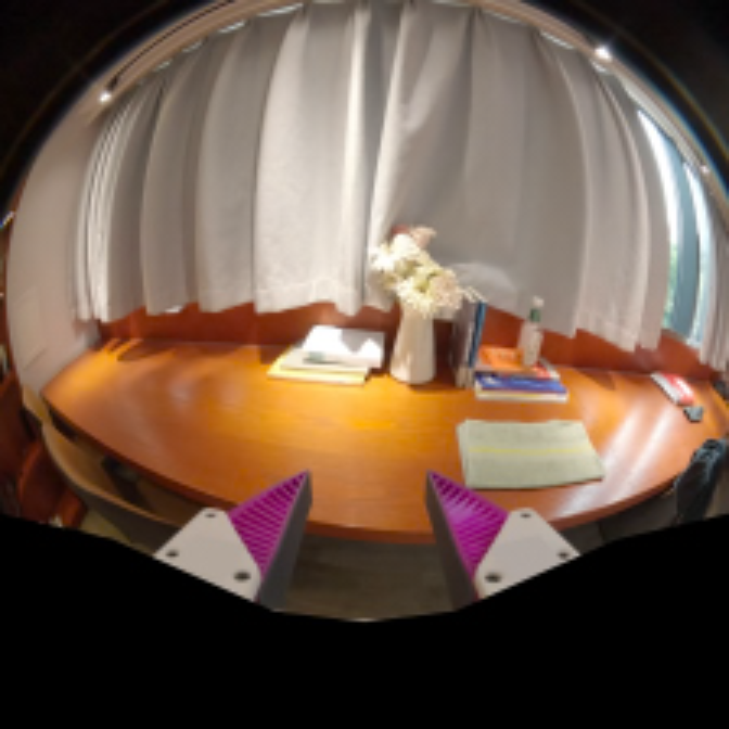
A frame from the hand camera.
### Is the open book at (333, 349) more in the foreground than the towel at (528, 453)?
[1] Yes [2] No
[2] No

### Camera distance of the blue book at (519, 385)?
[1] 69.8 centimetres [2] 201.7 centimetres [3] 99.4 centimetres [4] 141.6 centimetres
[1] 69.8 centimetres

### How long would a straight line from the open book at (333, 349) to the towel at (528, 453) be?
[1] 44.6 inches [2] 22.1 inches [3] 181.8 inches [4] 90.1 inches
[2] 22.1 inches

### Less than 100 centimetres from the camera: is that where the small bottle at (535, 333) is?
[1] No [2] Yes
[2] Yes

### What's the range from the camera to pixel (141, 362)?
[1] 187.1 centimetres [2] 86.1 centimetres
[2] 86.1 centimetres

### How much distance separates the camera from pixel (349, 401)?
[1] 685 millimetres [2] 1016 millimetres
[1] 685 millimetres

